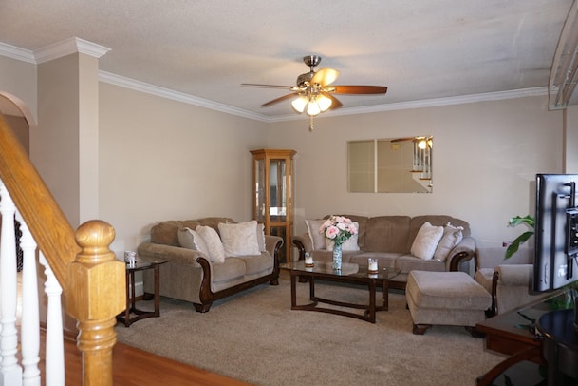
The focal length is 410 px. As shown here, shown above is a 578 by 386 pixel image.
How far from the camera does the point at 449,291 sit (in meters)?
3.68

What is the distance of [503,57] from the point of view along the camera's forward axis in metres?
3.98

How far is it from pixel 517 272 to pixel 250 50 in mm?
2990

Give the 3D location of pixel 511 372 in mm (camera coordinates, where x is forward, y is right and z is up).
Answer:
(2072, 1114, -897)

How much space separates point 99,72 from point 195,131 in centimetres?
159

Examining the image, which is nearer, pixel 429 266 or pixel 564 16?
pixel 564 16

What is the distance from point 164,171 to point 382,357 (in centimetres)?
350

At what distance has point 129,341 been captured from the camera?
3.56 m

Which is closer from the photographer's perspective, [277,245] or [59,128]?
[59,128]

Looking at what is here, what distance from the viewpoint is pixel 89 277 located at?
35.1 inches

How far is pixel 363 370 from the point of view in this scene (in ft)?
9.93

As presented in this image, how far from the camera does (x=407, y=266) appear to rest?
5.10 metres

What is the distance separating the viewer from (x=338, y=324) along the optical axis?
4.05 meters

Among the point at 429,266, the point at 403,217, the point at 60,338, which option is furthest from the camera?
the point at 403,217

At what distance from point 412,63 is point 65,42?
3206mm

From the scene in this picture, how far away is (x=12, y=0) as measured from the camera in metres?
2.79

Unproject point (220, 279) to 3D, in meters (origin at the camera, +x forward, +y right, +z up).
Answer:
(4.55, -0.75, -0.96)

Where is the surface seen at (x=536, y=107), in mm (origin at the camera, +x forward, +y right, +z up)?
(5237, 3129, 1072)

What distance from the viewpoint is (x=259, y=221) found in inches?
266

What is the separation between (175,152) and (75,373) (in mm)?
3178

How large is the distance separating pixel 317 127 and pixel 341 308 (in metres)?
3.25

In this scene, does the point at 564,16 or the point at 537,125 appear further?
the point at 537,125

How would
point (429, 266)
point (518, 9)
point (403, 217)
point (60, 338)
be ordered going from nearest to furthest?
point (60, 338) < point (518, 9) < point (429, 266) < point (403, 217)
